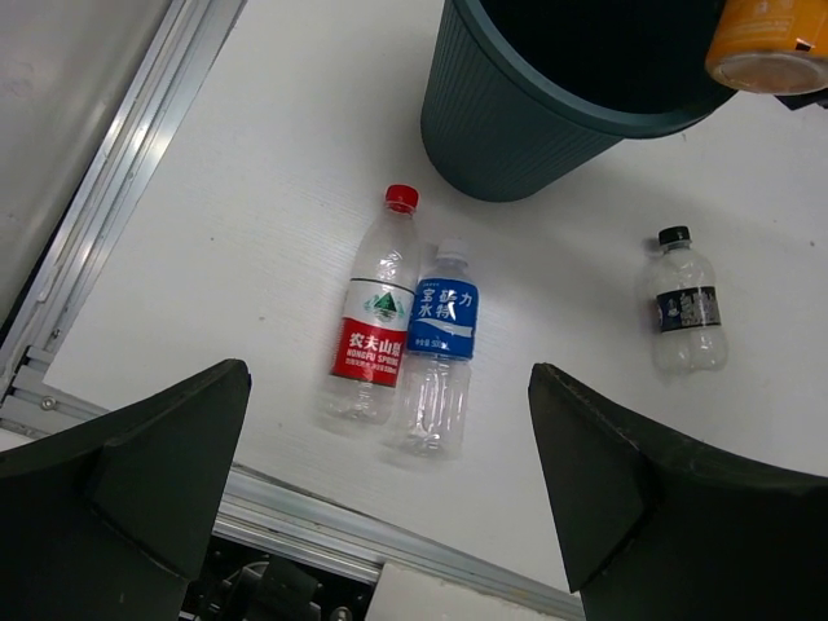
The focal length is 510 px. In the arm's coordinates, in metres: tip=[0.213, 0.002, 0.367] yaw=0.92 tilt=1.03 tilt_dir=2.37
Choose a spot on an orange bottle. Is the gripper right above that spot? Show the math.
Orange bottle: at (769, 48)
Spot straight below the gripper: (331, 380)
Offset right in the image ≈ 0.201 m
Offset up in the image ≈ 0.165 m
Image right, in the arm's axes = (cos(yaw), sin(yaw)) = (cos(0.92), sin(0.92)) = (0.606, 0.796)
Image up, in the arm's axes = (-sin(yaw), cos(yaw)) = (-0.796, 0.606)
Move = offset right × image right + offset up × image up = 0.201 × (0.606, 0.796) + 0.165 × (-0.796, 0.606) = (-0.010, 0.260) m
New position = tip + move = (0.213, 0.002) + (-0.010, 0.260) = (0.203, 0.262) m
Length of the move = √((-0.010)² + 0.260²) = 0.260 m
Lined up (within 0.02 m)? 0.260 ≥ 0.02, so no
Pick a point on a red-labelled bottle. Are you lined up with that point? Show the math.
Red-labelled bottle: at (360, 384)
Spot straight below the gripper: (331, 380)
Offset right in the image ≈ 0.024 m
Offset up in the image ≈ -0.004 m
Image right, in the arm's axes = (cos(yaw), sin(yaw)) = (cos(0.92), sin(0.92)) = (0.606, 0.796)
Image up, in the arm's axes = (-sin(yaw), cos(yaw)) = (-0.796, 0.606)
Move = offset right × image right + offset up × image up = 0.024 × (0.606, 0.796) + (-0.004) × (-0.796, 0.606) = (0.018, 0.017) m
New position = tip + move = (0.213, 0.002) + (0.018, 0.017) = (0.231, 0.019) m
Length of the move = √(0.018² + 0.017²) = 0.025 m
Lined up (within 0.02 m)? 0.025 ≥ 0.02, so no
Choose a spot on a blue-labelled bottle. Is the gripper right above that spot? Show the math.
Blue-labelled bottle: at (432, 391)
Spot straight below the gripper: (331, 380)
Offset right in the image ≈ 0.101 m
Offset up in the image ≈ -0.009 m
Image right, in the arm's axes = (cos(yaw), sin(yaw)) = (cos(0.92), sin(0.92)) = (0.606, 0.796)
Image up, in the arm's axes = (-sin(yaw), cos(yaw)) = (-0.796, 0.606)
Move = offset right × image right + offset up × image up = 0.101 × (0.606, 0.796) + (-0.009) × (-0.796, 0.606) = (0.068, 0.075) m
New position = tip + move = (0.213, 0.002) + (0.068, 0.075) = (0.281, 0.077) m
Length of the move = √(0.068² + 0.075²) = 0.101 m
Lined up (within 0.02 m)? 0.101 ≥ 0.02, so no
